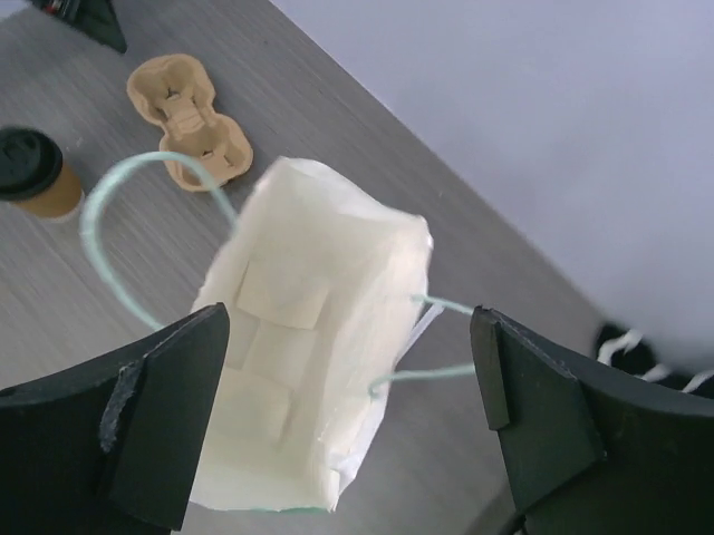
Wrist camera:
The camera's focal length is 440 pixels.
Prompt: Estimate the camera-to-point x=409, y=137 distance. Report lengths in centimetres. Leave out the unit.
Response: 64.6

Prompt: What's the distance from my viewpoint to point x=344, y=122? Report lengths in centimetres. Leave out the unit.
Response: 64.3

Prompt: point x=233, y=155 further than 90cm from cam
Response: No.

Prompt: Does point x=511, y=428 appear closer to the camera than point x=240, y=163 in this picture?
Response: Yes.

